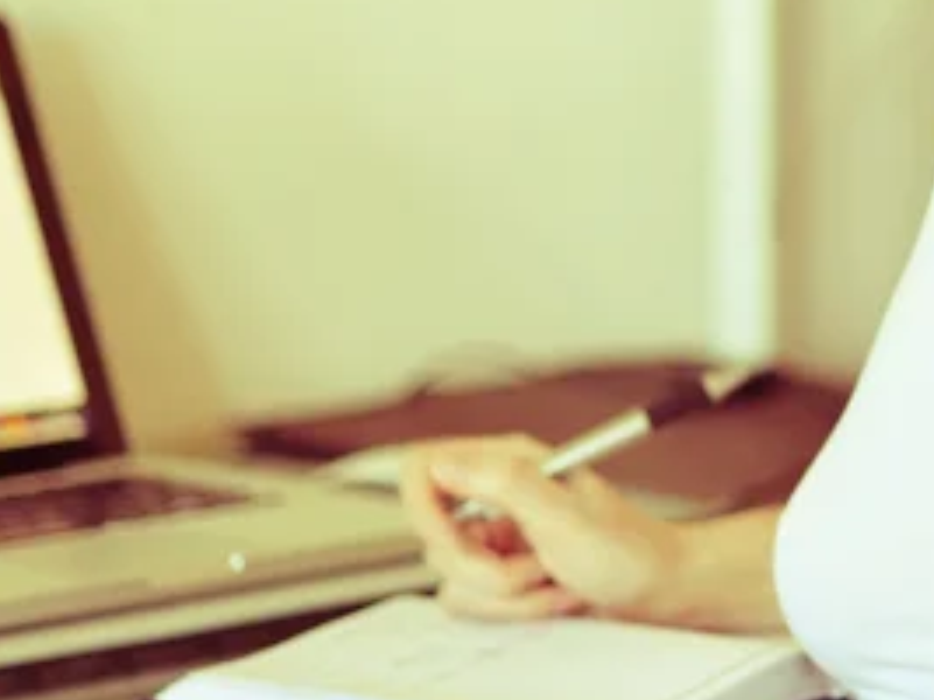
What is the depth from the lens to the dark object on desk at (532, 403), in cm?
294.7
